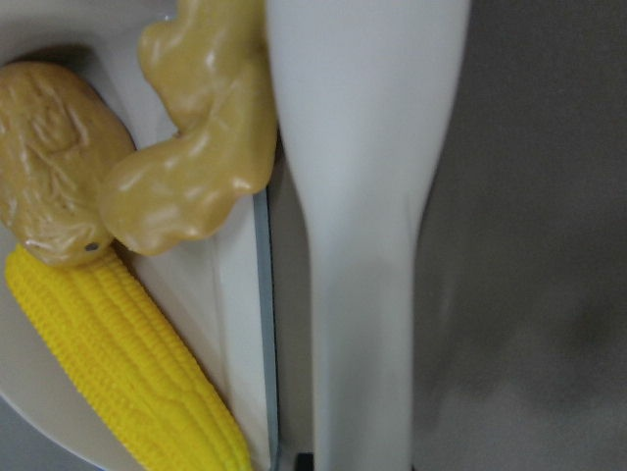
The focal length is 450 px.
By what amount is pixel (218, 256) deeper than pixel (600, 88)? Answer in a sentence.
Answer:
Pixel (218, 256) is 9.6 cm farther back.
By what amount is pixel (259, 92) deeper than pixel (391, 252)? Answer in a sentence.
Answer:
Pixel (259, 92) is 2.6 cm farther back.
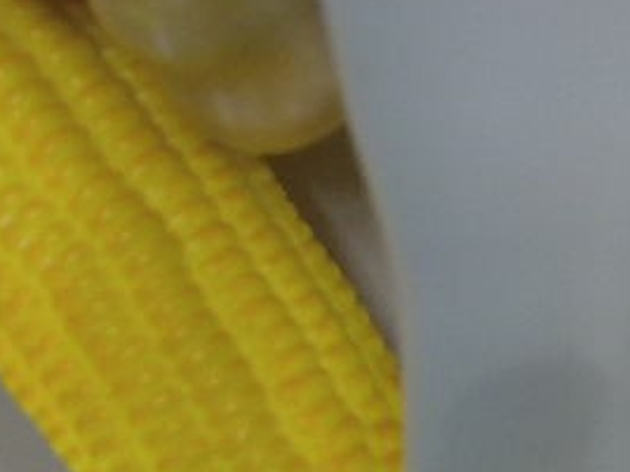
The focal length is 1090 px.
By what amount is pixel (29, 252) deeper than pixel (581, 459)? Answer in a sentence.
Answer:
Pixel (29, 252) is 5.5 cm farther back.
